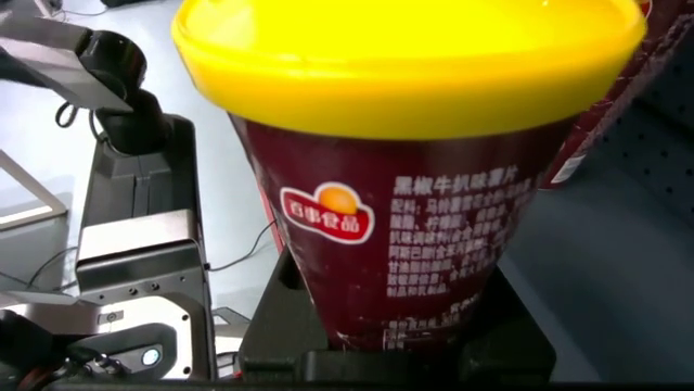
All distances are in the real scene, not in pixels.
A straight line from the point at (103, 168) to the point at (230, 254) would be 75.3 centimeters long.
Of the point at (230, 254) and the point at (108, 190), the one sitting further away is the point at (230, 254).
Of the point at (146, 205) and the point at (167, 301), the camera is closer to the point at (167, 301).
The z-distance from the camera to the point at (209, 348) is 40.8 centimeters.
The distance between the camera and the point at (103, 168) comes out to 52.6 centimeters.
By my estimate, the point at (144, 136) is 52.3 centimeters from the camera.
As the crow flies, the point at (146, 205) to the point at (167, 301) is 14.5 centimeters.
